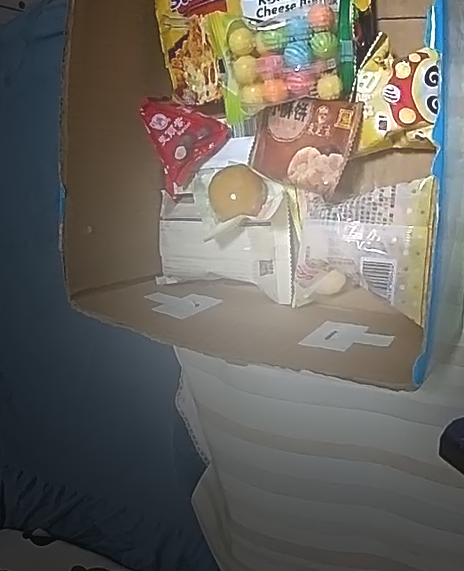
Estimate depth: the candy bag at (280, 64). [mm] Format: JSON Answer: {"answer_mm": 300}
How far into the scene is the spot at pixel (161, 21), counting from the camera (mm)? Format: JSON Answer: {"answer_mm": 369}
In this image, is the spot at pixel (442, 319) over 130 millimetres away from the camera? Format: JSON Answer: {"answer": true}
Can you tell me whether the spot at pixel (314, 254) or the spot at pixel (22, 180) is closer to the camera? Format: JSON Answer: {"answer": "spot at pixel (314, 254)"}
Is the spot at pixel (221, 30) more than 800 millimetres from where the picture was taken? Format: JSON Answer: {"answer": false}
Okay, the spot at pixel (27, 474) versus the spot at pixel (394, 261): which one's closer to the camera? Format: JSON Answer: {"answer": "spot at pixel (394, 261)"}
